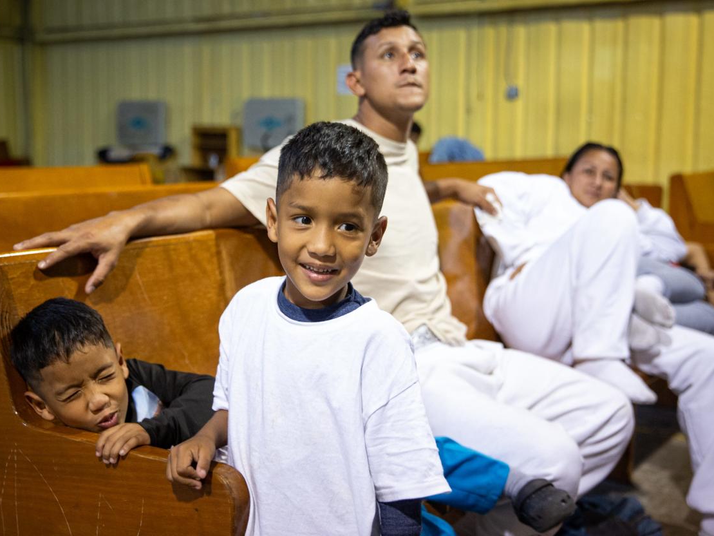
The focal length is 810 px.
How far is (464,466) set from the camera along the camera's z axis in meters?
1.70

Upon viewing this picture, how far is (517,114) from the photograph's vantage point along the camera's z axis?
6.86 meters

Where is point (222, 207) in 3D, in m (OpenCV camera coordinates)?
(-0.31, -0.14, 1.88)

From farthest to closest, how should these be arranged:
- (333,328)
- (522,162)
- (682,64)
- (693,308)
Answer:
(682,64) > (522,162) > (693,308) > (333,328)

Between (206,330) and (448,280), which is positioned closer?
(206,330)

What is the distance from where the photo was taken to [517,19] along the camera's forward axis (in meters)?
6.77

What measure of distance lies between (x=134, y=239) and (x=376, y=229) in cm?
71

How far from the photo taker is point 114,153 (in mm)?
8748

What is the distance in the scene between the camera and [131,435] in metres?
1.22

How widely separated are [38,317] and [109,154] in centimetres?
786

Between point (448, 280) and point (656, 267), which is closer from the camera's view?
point (448, 280)

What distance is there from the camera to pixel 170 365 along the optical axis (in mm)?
1724

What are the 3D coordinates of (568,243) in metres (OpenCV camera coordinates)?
(0.63, -0.07, 2.40)

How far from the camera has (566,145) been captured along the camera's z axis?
6.67 metres

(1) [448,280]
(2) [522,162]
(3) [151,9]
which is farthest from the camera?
(3) [151,9]

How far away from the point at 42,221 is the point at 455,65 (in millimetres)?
5395

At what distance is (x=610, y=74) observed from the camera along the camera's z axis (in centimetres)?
643

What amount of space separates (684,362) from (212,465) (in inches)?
70.3

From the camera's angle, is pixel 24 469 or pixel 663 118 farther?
pixel 663 118

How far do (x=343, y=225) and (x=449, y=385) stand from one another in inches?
34.8

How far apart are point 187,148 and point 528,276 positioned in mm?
6905

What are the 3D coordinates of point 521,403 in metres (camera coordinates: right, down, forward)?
(0.43, 0.36, 2.13)

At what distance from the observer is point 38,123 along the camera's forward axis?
9.83 m
